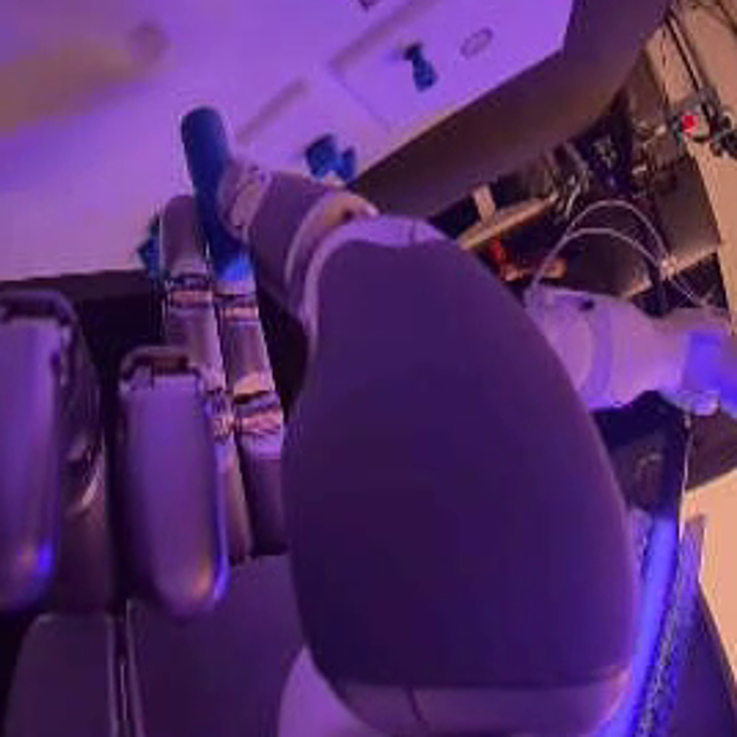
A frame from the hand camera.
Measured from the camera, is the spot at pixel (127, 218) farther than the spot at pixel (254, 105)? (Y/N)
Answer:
Y
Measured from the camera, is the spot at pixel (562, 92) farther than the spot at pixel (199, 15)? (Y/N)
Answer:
Y
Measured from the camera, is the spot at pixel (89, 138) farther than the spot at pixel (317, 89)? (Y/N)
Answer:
N
